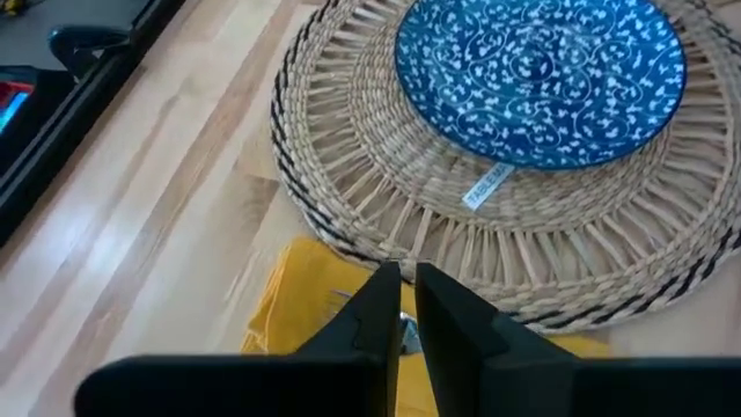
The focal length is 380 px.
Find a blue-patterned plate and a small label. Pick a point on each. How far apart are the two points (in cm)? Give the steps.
Blue-patterned plate: at (541, 79), depth ~ 28.8 cm
Small label: at (500, 172), depth ~ 26.8 cm
Difference across the image ~ 8.3 cm
Depth difference = 28.8 - 26.8 = 2.0 cm
Total distance = sqrt(difference across the image**2 + depth difference**2) = sqrt(8.3**2 + 2.0**2) = 8.5 cm
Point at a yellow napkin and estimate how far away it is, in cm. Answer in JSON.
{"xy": [313, 276], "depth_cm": 22.7}
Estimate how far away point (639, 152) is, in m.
0.267
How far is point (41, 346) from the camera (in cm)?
26.0
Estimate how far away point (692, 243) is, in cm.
23.6
